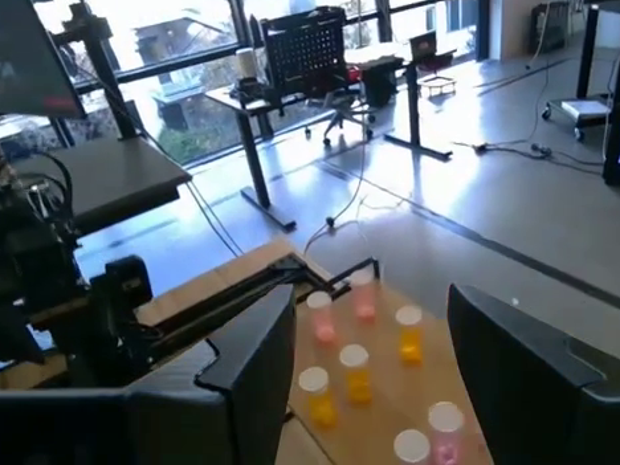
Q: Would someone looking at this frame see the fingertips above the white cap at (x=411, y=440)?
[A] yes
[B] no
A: A
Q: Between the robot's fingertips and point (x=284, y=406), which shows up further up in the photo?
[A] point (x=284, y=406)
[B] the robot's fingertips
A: B
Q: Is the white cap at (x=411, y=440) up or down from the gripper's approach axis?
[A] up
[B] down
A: B
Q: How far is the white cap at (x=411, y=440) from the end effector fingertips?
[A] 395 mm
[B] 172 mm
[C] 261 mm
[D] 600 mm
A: C
